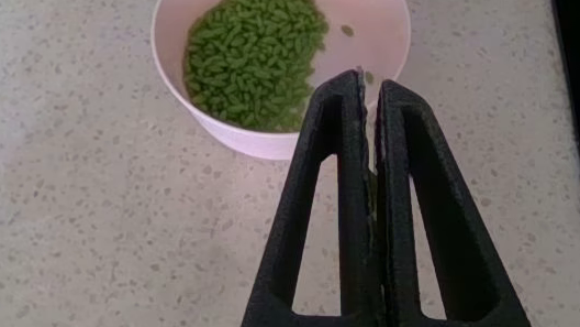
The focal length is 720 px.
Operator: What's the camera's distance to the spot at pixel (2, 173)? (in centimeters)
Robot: ~33.6 centimeters
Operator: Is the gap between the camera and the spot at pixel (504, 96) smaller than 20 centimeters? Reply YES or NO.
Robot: NO
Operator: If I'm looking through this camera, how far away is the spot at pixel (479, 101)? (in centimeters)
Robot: ~34.9 centimeters
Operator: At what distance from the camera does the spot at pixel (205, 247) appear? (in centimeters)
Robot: ~31.7 centimeters
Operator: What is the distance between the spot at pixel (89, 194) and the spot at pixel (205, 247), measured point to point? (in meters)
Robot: ~0.061 meters
